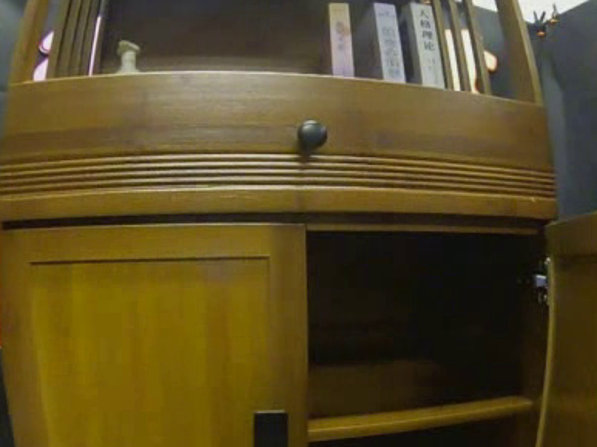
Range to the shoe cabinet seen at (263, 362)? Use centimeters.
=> 40.6 cm
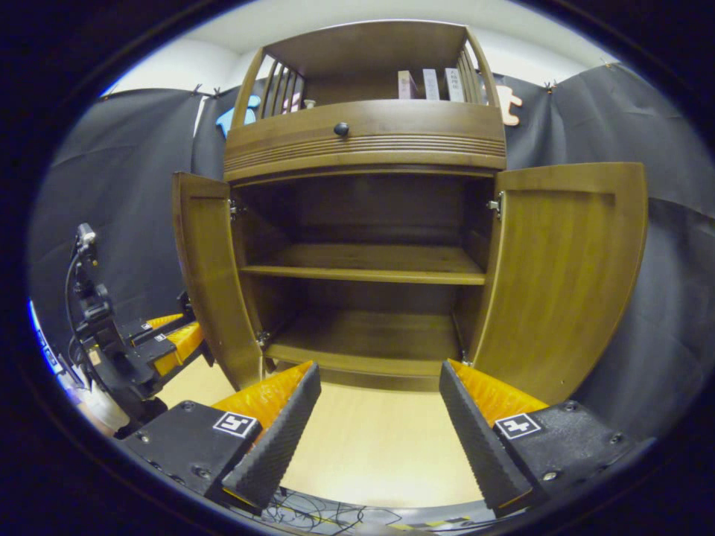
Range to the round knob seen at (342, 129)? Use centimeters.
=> 33.4 cm
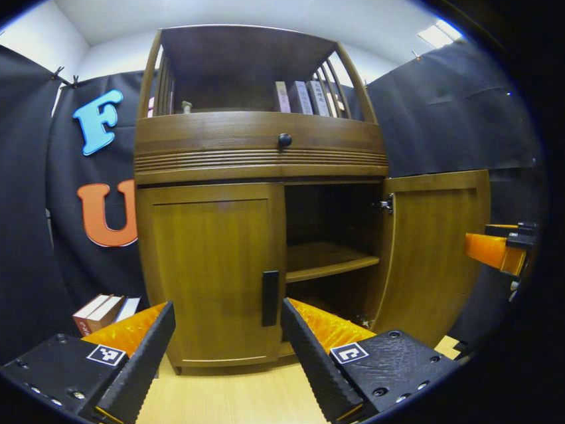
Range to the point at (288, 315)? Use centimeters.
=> 13.5 cm
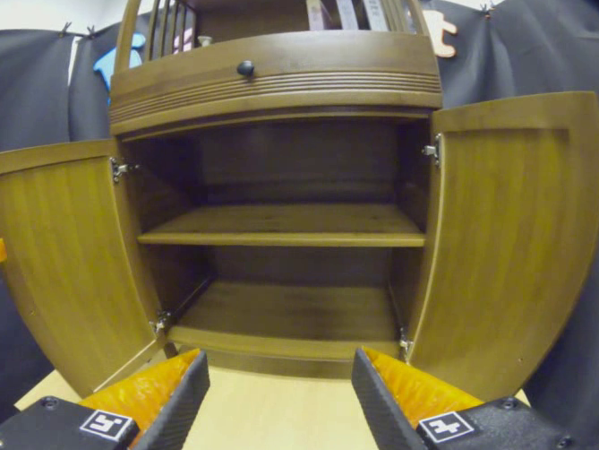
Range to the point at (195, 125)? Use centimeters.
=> 39.6 cm
